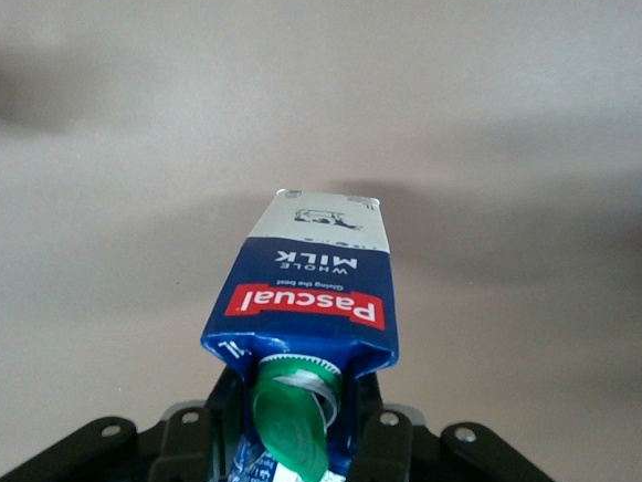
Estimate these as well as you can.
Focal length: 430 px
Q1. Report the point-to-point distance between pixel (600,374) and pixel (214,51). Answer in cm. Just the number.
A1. 51.9

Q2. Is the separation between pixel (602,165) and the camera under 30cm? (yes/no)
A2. no

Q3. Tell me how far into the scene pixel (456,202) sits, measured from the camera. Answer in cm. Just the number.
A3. 41.8

